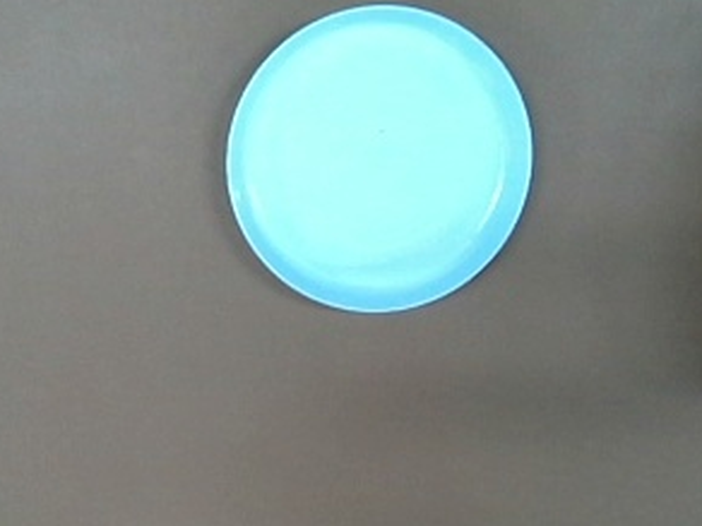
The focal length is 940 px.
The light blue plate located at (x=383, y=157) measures 0.18 meters across.
